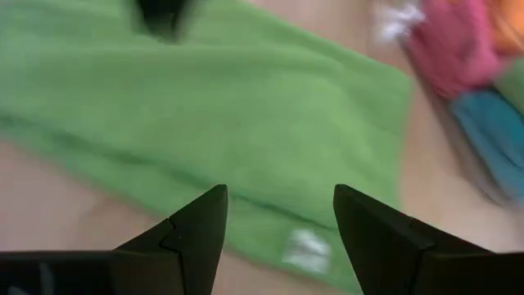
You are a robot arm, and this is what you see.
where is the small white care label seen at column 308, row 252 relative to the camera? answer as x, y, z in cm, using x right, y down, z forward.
[2.9, 6.1, 15.6]
